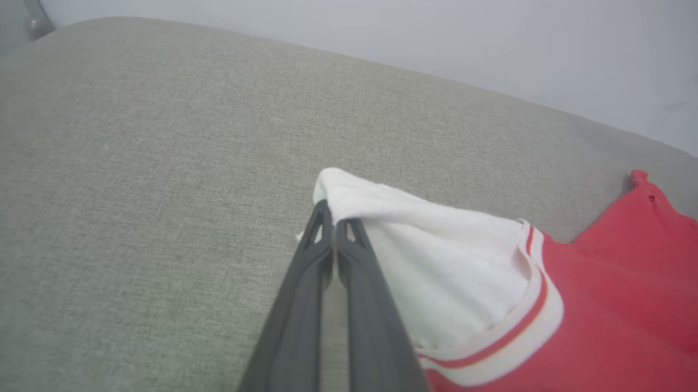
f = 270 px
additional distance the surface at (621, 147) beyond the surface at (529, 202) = 5 in.
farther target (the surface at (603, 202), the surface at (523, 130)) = The surface at (523, 130).
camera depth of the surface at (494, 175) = 10 in.
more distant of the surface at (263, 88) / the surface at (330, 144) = The surface at (263, 88).
